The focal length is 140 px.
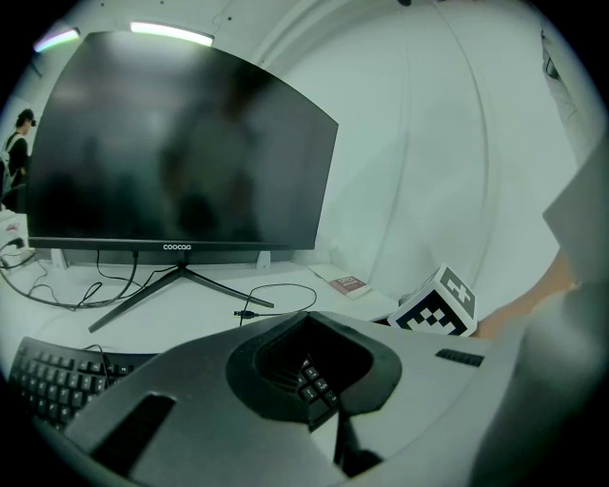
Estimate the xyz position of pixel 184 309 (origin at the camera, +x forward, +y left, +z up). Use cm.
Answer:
(19.0, 20.8, -11.4)

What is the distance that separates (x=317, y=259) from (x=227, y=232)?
378 mm

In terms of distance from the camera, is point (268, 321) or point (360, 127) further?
point (360, 127)

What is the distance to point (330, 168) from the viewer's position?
0.669 metres

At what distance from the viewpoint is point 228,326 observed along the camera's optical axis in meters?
0.197

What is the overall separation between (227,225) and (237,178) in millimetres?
81

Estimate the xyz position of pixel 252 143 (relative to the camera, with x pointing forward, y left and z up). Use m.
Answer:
(0.206, 0.089, 0.169)

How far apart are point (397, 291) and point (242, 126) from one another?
1.947 feet

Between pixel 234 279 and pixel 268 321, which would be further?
pixel 234 279

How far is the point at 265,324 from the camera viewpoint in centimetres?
8.2

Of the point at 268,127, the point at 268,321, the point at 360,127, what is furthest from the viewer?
the point at 360,127

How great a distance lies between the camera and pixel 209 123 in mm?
151

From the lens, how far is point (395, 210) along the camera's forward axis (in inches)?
17.57

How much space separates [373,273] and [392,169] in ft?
1.290

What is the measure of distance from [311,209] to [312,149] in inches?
5.54

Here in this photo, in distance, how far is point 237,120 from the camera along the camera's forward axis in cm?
17.5

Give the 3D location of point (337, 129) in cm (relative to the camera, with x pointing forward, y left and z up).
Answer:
(32.2, -8.5, 30.5)

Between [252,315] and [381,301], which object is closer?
[252,315]

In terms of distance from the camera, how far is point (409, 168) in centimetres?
40.5

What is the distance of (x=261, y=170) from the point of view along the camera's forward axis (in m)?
0.234

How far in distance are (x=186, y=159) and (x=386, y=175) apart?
1.921ft

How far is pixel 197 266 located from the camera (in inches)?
12.39

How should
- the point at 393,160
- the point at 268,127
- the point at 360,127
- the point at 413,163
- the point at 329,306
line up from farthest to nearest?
the point at 360,127
the point at 393,160
the point at 413,163
the point at 329,306
the point at 268,127
